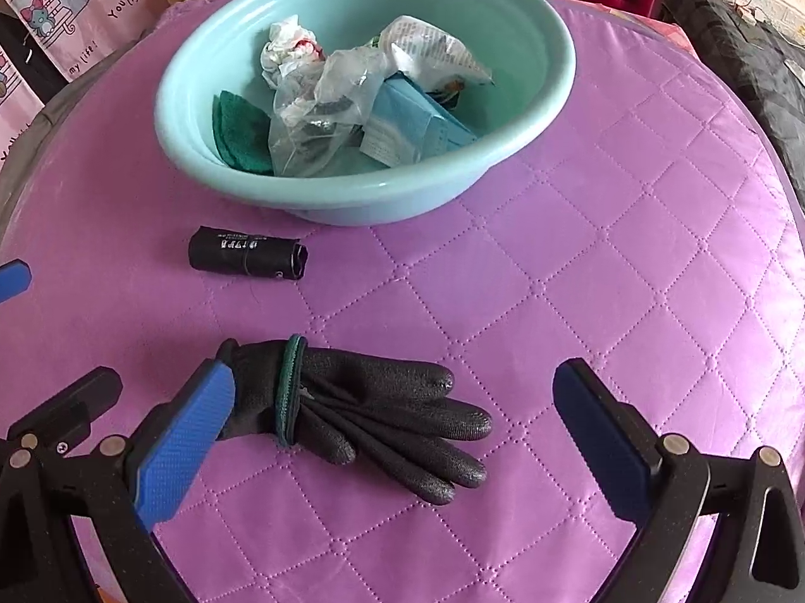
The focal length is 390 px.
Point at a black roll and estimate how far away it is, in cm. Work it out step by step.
Position in the image: (247, 251)
Edges: (244, 276), (250, 234)
Apparent size = √((250 - 244)² + (276 - 234)²) = 42 px
Real size ≈ 2.6 cm
Depth = focal length × real size / apparent size = 390 × 2.6 / 42 = 24.1 cm
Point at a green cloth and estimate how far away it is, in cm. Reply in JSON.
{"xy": [239, 130], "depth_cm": 24.9}
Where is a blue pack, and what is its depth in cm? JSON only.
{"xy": [417, 126], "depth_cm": 20.3}
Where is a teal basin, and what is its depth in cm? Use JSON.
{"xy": [530, 114], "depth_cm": 16.3}
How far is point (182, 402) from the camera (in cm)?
8.3
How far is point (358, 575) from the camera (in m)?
0.159
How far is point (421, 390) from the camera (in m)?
0.177
